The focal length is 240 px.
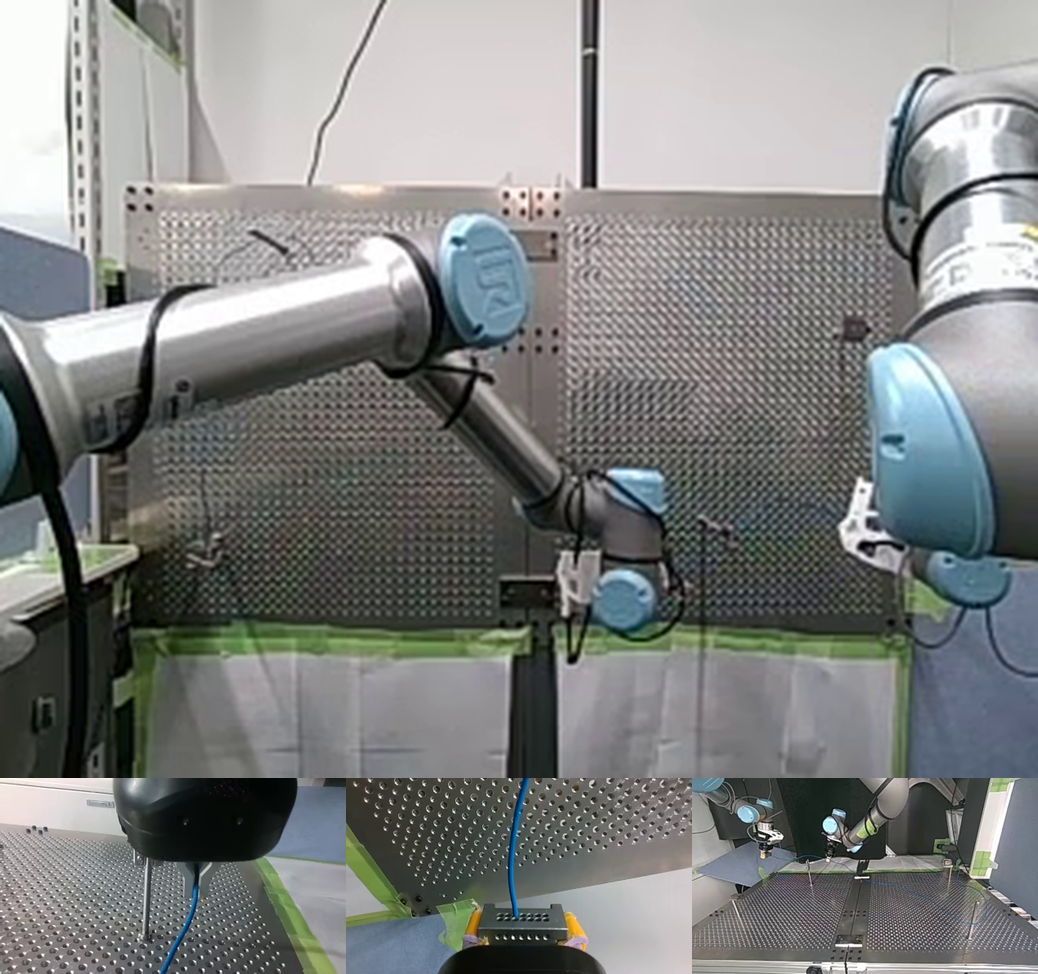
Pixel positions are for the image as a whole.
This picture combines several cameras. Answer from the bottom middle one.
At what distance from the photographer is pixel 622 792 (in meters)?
0.296

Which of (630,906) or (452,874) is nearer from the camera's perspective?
(452,874)

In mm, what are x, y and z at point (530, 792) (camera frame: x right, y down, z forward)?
(13, -109, 297)

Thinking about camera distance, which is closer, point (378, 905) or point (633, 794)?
point (633, 794)

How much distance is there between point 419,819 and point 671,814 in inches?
12.71

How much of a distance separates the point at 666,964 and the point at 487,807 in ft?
1.635

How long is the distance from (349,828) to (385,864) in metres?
0.065

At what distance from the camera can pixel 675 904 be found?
0.415 meters

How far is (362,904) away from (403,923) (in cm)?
10.0

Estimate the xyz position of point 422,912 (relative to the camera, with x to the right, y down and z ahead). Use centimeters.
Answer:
(-17.1, 5.1, 43.1)

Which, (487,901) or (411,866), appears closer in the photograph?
(411,866)

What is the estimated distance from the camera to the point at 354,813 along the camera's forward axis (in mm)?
317

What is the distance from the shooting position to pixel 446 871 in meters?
0.374

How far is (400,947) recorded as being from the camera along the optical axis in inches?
21.09

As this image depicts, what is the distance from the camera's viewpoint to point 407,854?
356 millimetres

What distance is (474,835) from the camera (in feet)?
1.097

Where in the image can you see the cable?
(512, 859)

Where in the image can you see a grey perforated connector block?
[521,914]

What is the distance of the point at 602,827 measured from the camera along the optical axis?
32.5 centimetres
